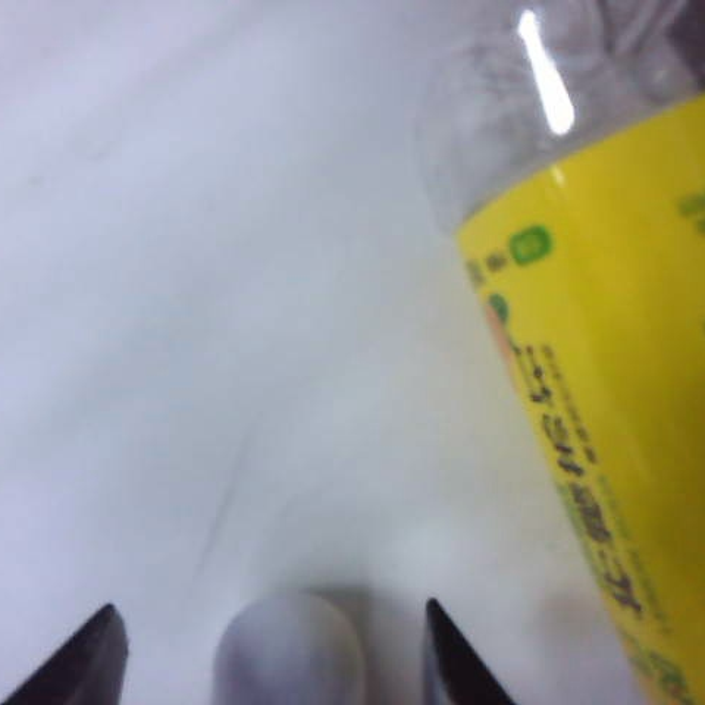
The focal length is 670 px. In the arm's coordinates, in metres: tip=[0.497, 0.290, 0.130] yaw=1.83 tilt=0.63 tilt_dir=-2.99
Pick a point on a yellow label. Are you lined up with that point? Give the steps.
Yellow label: pixel (664, 382)
Where the gripper would land if lowered straight down: (283, 553)
Offset right in the image: about 0.046 m
Offset up in the image: about 0.033 m
Image right, in the arm's axes = (cos(yaw), sin(yaw)) = (cos(1.83), sin(1.83)) = (-0.256, 0.967)
Image up, in the arm's axes = (-sin(yaw), cos(yaw)) = (-0.967, -0.256)
Move = offset right * image right + offset up * image up = 0.046 * (-0.256, 0.967) + 0.033 * (-0.967, -0.256) = (-0.044, 0.036) m
Target = tip + move = (0.497, 0.290) + (-0.044, 0.036) = (0.453, 0.326) m
Length of the move = sqrt((-0.044)^2 + 0.036^2) = 0.057 m
Lined up (within 0.02 m)? 0.057 >= 0.02, so no
